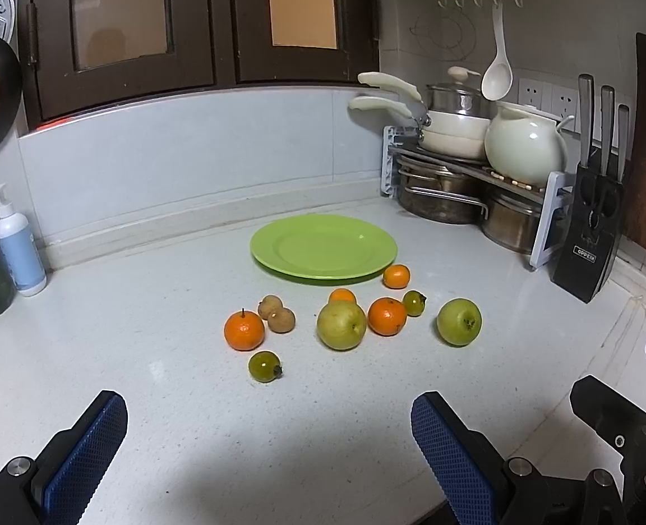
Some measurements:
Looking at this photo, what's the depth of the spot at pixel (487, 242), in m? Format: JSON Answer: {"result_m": 0.607}
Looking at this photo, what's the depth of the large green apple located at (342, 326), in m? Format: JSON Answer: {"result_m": 0.323}
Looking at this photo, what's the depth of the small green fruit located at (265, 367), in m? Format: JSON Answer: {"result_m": 0.292}
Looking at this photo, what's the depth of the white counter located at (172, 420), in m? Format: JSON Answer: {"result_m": 0.251}
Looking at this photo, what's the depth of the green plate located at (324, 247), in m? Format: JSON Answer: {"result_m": 0.537}
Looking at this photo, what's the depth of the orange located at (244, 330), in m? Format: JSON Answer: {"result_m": 0.323}
